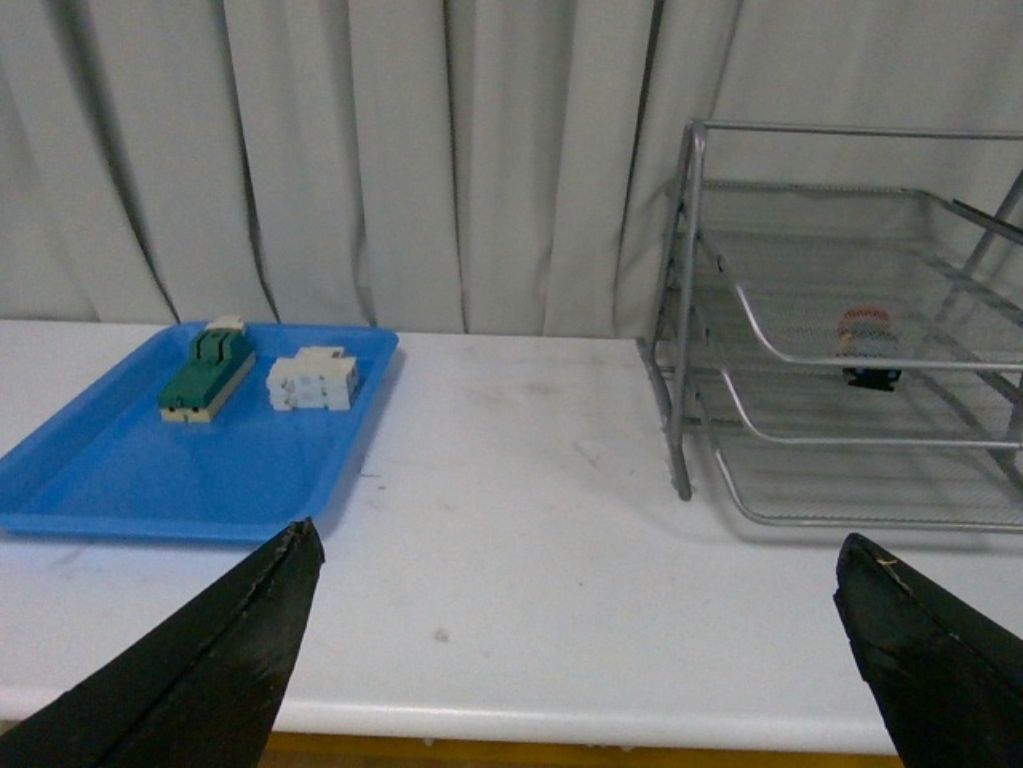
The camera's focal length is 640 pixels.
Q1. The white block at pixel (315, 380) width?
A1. approx. 8.3 centimetres

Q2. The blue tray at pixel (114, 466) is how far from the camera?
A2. approx. 53.5 centimetres

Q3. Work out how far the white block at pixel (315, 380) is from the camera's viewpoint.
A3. approx. 59.7 centimetres

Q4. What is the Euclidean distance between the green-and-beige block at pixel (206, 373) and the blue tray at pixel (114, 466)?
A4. approx. 12.0 centimetres

